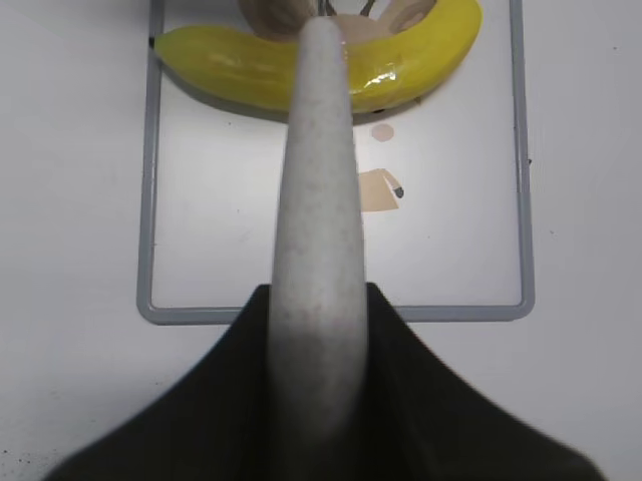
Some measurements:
- far object the handle @ [321, 200] vs the banana @ [252, 70]: The banana
- pixel [161, 174] distance from viewpoint: 27.0 centimeters
- pixel [187, 445] vs pixel [47, 188] farther: Pixel [47, 188]
